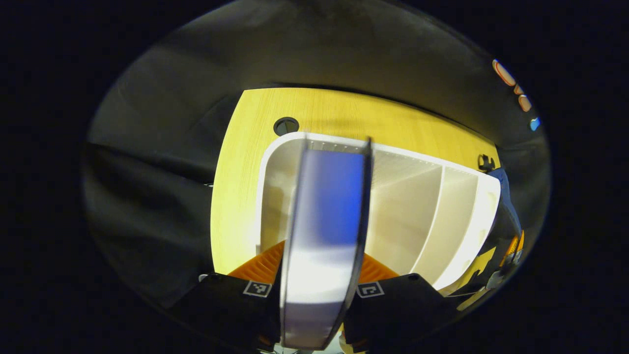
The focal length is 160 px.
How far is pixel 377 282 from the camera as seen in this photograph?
2.64 inches

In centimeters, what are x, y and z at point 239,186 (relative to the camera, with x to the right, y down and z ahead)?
(-15.9, 1.3, 30.6)

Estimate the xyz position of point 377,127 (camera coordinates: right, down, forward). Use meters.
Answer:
(0.160, -0.155, 0.358)

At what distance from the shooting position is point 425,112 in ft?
1.20

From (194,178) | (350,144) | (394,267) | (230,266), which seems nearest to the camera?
(350,144)

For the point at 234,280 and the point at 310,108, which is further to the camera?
the point at 310,108

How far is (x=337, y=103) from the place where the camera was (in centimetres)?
35.6

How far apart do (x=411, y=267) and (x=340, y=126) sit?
0.35 meters

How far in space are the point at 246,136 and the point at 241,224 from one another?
0.734ft

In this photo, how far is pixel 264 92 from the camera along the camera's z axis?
1.139ft

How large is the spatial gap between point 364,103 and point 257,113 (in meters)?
0.28

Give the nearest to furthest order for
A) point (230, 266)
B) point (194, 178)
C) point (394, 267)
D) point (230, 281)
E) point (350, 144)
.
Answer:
point (230, 281)
point (350, 144)
point (394, 267)
point (230, 266)
point (194, 178)

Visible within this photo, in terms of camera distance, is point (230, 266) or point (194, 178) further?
point (194, 178)

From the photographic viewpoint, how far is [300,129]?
1.115 feet

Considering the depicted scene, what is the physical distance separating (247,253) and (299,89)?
0.47 meters

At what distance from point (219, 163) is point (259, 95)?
0.23 m

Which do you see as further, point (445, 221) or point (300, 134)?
point (445, 221)

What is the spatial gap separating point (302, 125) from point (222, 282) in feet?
1.16

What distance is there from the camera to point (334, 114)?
1.162ft

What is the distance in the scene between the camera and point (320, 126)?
34.6cm

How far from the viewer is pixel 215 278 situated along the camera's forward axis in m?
0.06

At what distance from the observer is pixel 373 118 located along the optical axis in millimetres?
360

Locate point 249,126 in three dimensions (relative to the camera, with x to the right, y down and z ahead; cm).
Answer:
(-15.5, -14.7, 33.1)
